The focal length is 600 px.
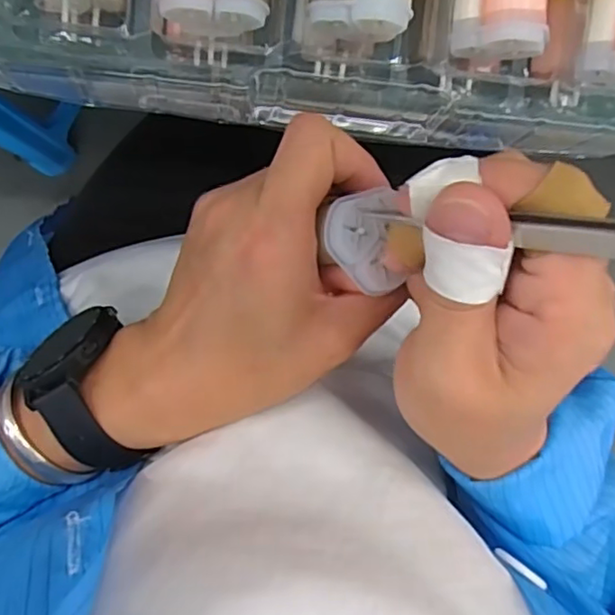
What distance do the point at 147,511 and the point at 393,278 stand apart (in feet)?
0.383

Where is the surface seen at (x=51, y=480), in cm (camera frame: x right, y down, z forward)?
(-10.7, 7.2, 25.4)

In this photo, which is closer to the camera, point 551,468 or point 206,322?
point 206,322

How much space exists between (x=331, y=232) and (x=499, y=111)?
112 mm

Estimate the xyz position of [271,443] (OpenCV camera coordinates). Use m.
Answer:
(-0.014, 0.053, 0.240)

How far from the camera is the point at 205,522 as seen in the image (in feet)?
0.674

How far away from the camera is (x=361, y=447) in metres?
0.246

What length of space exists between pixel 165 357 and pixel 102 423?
0.124 feet

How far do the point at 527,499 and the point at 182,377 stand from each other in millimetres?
138

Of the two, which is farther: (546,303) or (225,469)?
(225,469)

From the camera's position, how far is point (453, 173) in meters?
0.170

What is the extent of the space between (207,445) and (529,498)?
124 millimetres

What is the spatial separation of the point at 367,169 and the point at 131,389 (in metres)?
0.123

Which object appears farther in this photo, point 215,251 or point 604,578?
point 604,578

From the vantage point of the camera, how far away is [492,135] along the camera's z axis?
10.28 inches

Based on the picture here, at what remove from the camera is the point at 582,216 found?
15.8 centimetres

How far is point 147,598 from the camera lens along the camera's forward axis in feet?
0.581

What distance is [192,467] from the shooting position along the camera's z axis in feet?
0.748

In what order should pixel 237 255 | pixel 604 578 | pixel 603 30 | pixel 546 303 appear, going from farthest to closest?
pixel 604 578 > pixel 603 30 > pixel 237 255 > pixel 546 303

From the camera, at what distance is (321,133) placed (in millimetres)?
195

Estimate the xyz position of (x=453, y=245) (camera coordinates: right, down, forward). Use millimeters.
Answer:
(40, -17, 167)

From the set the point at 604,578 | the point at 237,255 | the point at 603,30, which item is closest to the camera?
the point at 237,255

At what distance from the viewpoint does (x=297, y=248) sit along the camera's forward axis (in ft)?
0.646
